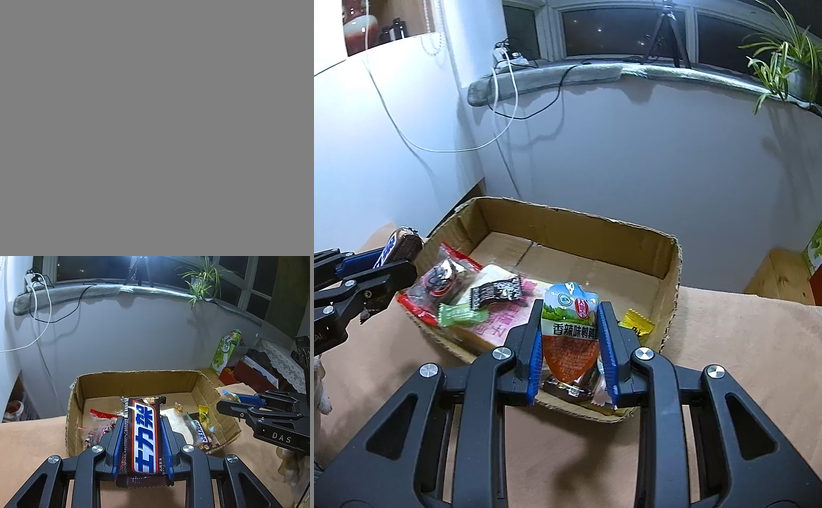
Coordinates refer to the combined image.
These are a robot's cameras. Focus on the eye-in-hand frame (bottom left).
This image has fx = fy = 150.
Question: What is the Euclidean distance between the plant @ (203, 281) and the white wall @ (133, 332) in millimeters?
Answer: Somewhere around 398mm.

Question: how much further back is the white wall @ (133, 332) compared to the open cardboard box @ (136, 379)
(in millimeters)
Answer: It's 326mm deeper.

Question: For the plant @ (203, 281) and the green carton @ (226, 351), which is farther from the camera?
Answer: The more distant is the green carton.

Question: Need depth of the spot at pixel (73, 476) from the camera. (in millimeters)
Answer: It's roughly 61mm from the lens.

